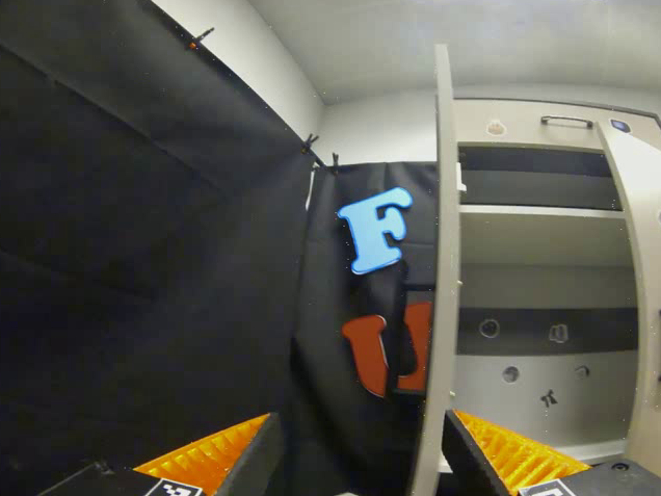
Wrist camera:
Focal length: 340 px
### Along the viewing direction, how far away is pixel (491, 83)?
Its depth is about 1.603 m.

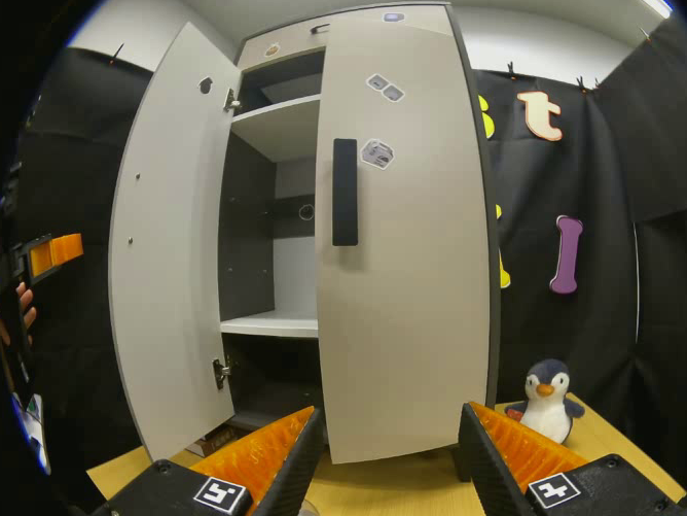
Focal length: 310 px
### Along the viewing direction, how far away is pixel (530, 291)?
Its depth is about 0.844 m.

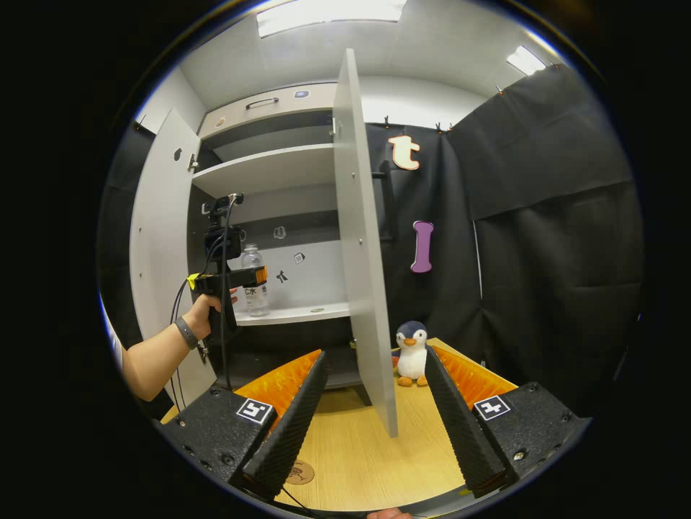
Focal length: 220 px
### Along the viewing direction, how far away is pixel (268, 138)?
Its depth is about 0.597 m.

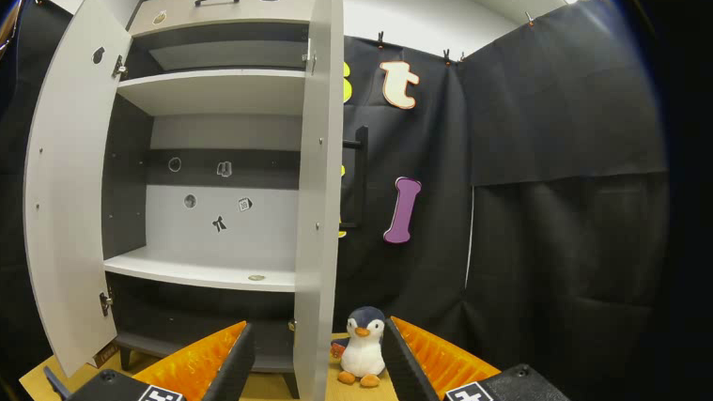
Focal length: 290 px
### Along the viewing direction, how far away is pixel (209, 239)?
Its depth is about 0.786 m.

